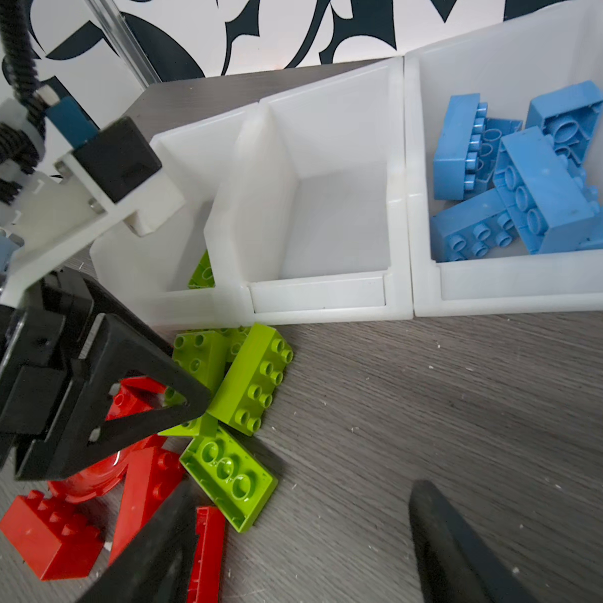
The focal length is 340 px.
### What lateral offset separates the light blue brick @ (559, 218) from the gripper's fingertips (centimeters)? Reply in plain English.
Close to 12.3 centimeters right.

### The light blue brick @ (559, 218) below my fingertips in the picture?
No.

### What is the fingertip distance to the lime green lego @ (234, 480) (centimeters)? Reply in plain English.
It's 12.7 centimeters.

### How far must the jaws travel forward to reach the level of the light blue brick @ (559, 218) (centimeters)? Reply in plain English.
The light blue brick @ (559, 218): 9.8 centimeters.

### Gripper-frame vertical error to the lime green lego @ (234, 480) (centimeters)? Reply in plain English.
Move 9.4 centimeters down.

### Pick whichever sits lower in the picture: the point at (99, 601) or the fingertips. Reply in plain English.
In the picture, the point at (99, 601) appears lower than the fingertips.

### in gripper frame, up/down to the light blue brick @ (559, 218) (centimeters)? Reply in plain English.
Nudge it 4.9 centimeters up.

